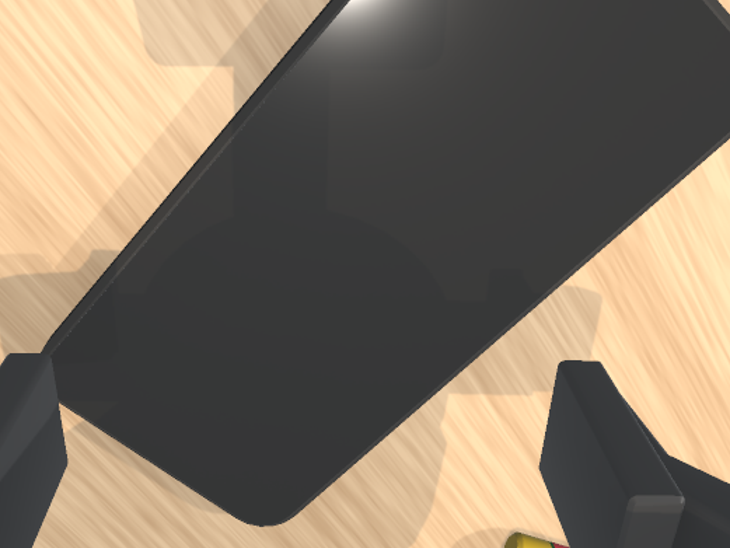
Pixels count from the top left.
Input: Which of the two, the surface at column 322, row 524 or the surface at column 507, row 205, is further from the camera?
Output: The surface at column 322, row 524.
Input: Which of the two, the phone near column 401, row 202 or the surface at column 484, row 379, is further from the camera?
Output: The surface at column 484, row 379.
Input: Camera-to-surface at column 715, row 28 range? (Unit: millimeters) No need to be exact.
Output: 138 mm.
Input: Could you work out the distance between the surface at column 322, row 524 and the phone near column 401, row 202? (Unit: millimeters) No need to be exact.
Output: 89 mm.
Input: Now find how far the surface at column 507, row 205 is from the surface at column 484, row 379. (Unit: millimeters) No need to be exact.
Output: 45 mm.
